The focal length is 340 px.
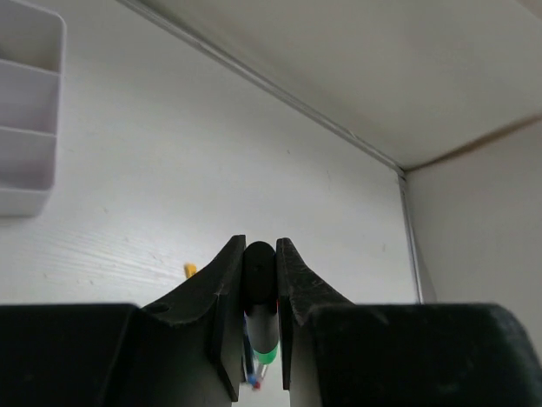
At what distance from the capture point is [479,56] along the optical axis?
23.57 inches

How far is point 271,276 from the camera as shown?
0.120m

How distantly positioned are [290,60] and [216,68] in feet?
0.481

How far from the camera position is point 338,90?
712 millimetres

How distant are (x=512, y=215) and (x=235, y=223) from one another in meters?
0.616

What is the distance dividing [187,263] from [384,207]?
0.514m

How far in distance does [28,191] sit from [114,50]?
0.281 metres

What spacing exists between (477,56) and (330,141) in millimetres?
307

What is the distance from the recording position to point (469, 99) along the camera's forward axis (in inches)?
27.35

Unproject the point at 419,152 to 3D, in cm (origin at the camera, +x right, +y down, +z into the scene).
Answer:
(38.9, -13.3, 88.1)

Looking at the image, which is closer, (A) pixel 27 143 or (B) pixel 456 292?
(A) pixel 27 143

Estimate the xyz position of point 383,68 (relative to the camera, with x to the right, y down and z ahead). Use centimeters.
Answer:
(21.5, -25.8, 64.5)

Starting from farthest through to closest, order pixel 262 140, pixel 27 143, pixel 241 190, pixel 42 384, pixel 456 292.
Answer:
1. pixel 456 292
2. pixel 262 140
3. pixel 241 190
4. pixel 27 143
5. pixel 42 384

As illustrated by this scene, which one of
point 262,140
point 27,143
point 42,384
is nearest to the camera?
point 42,384

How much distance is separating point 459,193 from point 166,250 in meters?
0.725

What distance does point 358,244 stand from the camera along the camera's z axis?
2.226 ft

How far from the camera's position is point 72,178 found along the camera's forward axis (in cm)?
39.0

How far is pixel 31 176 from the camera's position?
35.8 centimetres

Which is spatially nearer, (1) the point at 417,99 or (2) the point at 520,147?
(1) the point at 417,99

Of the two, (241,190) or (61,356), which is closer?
(61,356)

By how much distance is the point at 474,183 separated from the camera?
81.1cm

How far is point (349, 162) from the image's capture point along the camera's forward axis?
0.764 m

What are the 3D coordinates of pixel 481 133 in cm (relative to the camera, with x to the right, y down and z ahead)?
(49.6, -16.5, 78.8)
